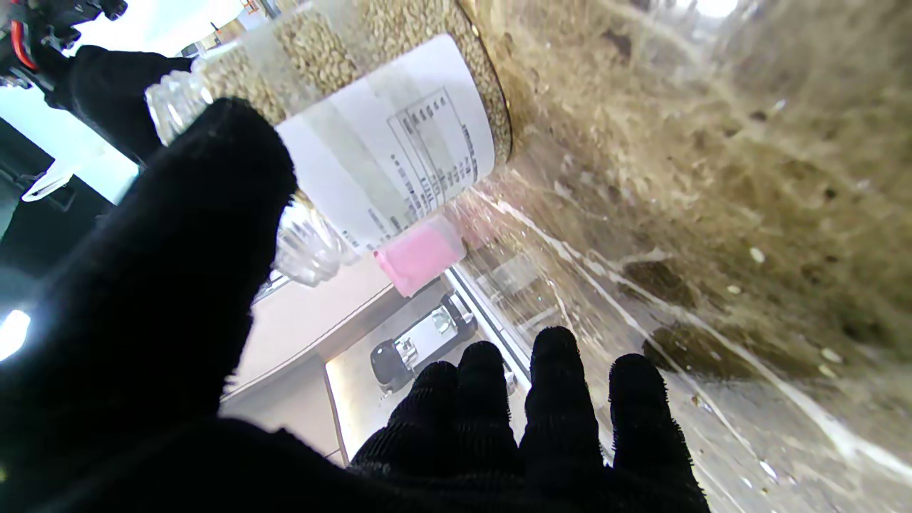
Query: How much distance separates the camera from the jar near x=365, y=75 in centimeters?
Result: 10.9 cm
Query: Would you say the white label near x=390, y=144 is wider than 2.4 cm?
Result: Yes
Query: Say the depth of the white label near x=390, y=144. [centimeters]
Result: 11.5 cm
